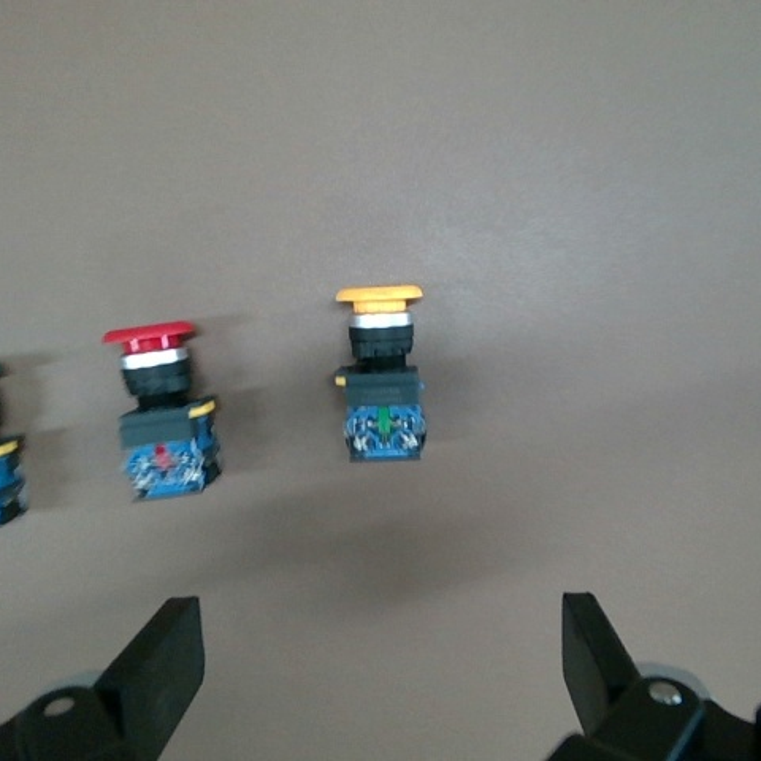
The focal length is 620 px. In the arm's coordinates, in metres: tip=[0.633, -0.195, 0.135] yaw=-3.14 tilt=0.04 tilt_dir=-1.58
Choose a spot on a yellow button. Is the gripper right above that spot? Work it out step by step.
Yellow button: at (384, 382)
Going straight down, the gripper lands at: (398, 479)
Error right in the image ≈ -0.005 m
Error up in the image ≈ 0.051 m
Image right, in the arm's axes = (cos(yaw), sin(yaw)) = (cos(-3.14), sin(-3.14)) = (-1.000, -0.002)
Image up, in the arm's axes = (-sin(yaw), cos(yaw)) = (0.002, -1.000)
Move = error right × image right + error up × image up = -0.005 × (-1.000, -0.002) + 0.051 × (0.002, -1.000) = (0.005, -0.051) m
New position = tip + move = (0.633, -0.195) + (0.005, -0.051) = (0.638, -0.246) m
Distance to move = √(0.005² + (-0.051)²) = 0.051 m
Lined up (within 0.02 m)? 0.051 ≥ 0.02, so no
